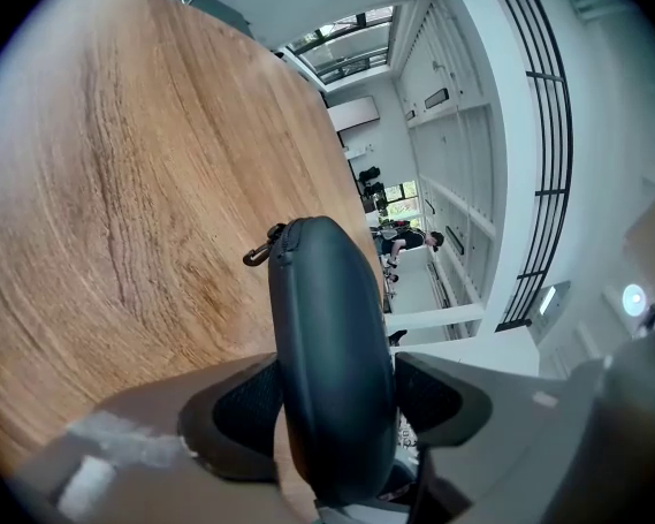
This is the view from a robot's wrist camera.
* **range the surface at (202,304) to the surface at (457,200):** 4.1 m
* **estimated depth of the surface at (492,279):** 2.0 m
* **est. distance the surface at (478,320) to the surface at (482,271):** 0.9 m
* **the surface at (482,271)/the surface at (457,200) closer to camera:** The surface at (482,271)
* **depth of the surface at (478,320):** 2.5 m
